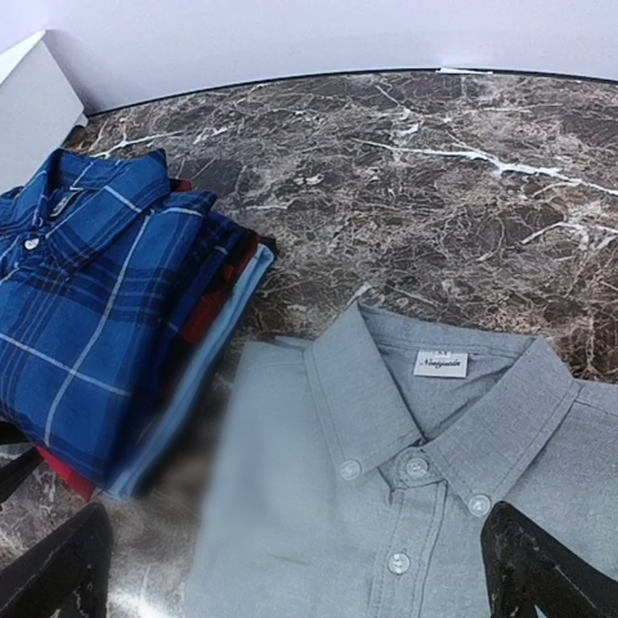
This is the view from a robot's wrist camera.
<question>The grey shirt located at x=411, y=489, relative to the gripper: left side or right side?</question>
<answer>Right, judging by the image.</answer>
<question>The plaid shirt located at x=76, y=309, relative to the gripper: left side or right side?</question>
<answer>Left for the plaid shirt located at x=76, y=309.</answer>
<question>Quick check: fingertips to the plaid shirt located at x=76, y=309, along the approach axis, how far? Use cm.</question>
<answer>18.3 cm forward.</answer>
